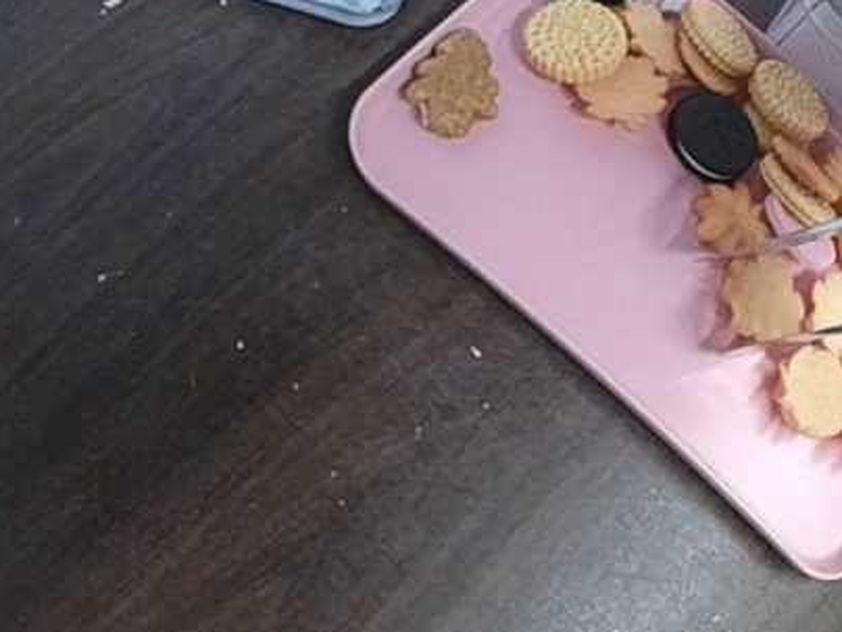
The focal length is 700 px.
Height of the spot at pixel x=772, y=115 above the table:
20 millimeters
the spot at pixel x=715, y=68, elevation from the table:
16 millimeters
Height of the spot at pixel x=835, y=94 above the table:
18 millimeters
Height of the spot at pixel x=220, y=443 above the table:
0 millimeters
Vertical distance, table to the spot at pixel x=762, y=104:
18 millimeters
